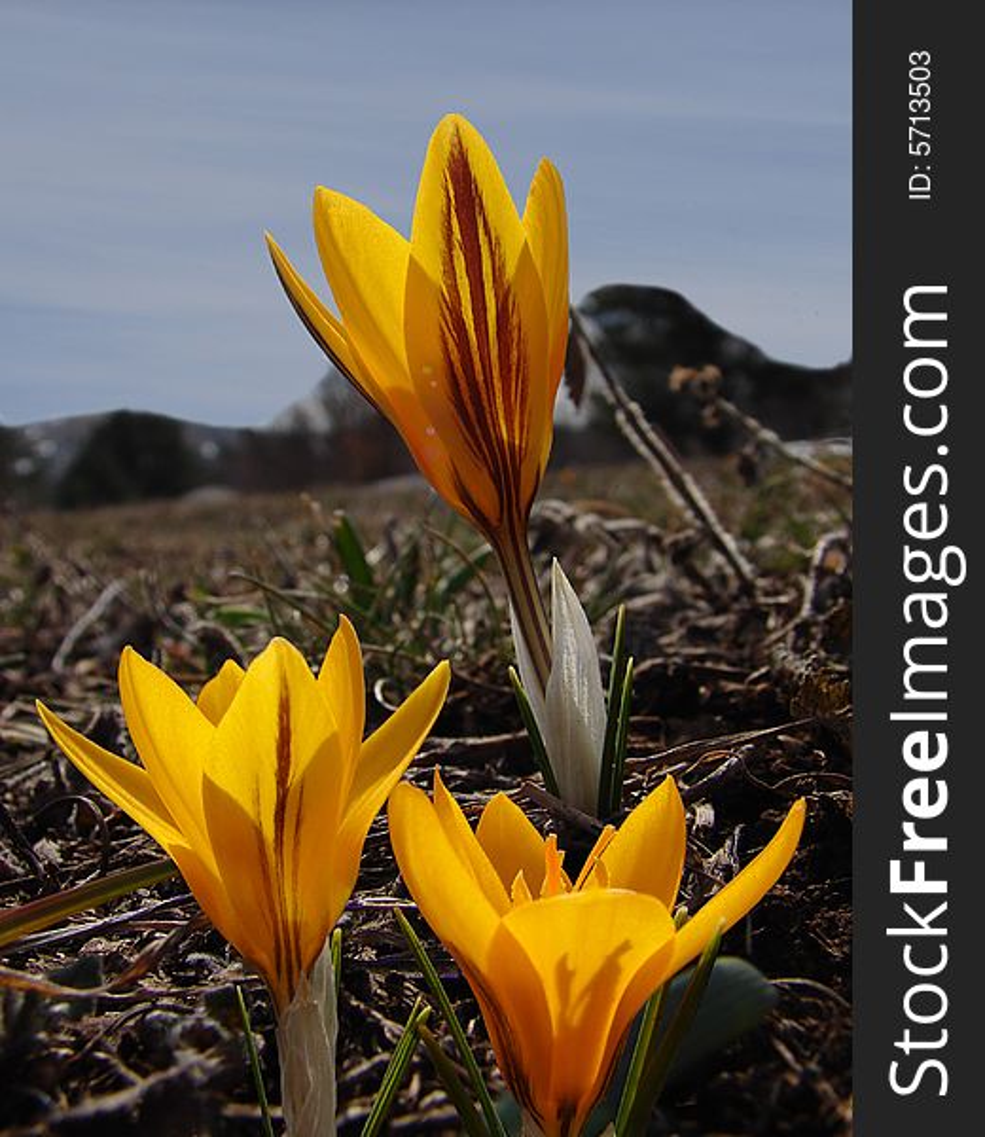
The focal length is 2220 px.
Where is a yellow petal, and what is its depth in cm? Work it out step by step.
Position in the image: (478, 328)
Opposite edges: (451, 116), (501, 529)
Size in pixels = sqrt((501 - 451)^2 + (529 - 116)^2) = 416 px
Actual size ≈ 3.6 cm
Depth = focal length * actual size / size in pixels = 2220 * 3.6 / 416 = 19.2 cm
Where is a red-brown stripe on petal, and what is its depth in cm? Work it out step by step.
Position in the image: (483, 342)
Opposite edges: (457, 137), (502, 523)
Size in pixels = sqrt((502 - 457)^2 + (523 - 137)^2) = 389 px
Actual size ≈ 3.4 cm
Depth = focal length * actual size / size in pixels = 2220 * 3.4 / 389 = 19.4 cm
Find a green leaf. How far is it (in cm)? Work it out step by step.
Position in the image: (616, 722)
Opposite edges: (608, 815), (624, 605)
Size in pixels = sqrt((624 - 608)^2 + (815 - 605)^2) = 211 px
Actual size ≈ 2.0 cm
Depth = focal length * actual size / size in pixels = 2220 * 2.0 / 211 = 21.0 cm
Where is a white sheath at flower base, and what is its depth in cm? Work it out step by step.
Position in the image: (569, 696)
Opposite edges: (554, 563), (584, 812)
Size in pixels = sqrt((584 - 554)^2 + (812 - 563)^2) = 251 px
Actual size ≈ 2.3 cm
Depth = focal length * actual size / size in pixels = 2220 * 2.3 / 251 = 20.3 cm
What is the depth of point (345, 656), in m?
0.166
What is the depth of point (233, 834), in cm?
15.9
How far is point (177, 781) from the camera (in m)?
0.165
